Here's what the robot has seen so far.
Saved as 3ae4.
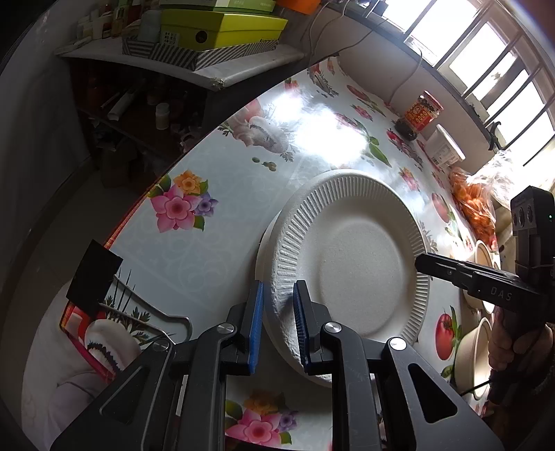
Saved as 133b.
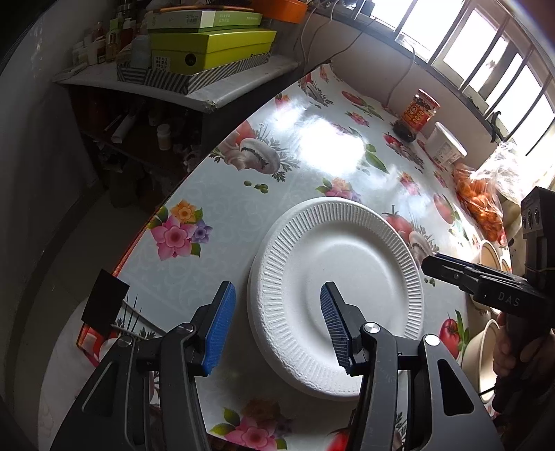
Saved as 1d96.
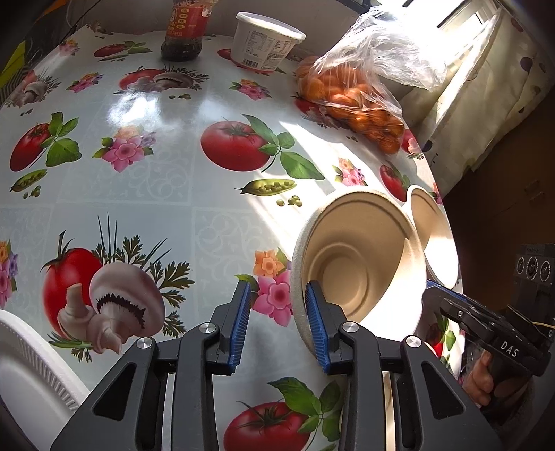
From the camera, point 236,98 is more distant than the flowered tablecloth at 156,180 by 0.077 metres.
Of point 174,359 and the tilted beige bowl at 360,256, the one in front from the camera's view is point 174,359.
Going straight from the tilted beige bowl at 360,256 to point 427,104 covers 0.642 metres.
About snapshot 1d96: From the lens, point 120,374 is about 0.045 metres away.
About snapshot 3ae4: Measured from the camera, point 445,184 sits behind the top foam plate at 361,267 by 0.261 metres.
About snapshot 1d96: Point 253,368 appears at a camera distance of 0.123 metres.
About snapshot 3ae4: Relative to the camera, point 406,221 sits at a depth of 0.180 metres.
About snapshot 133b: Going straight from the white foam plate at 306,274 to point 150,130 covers 0.712 metres.
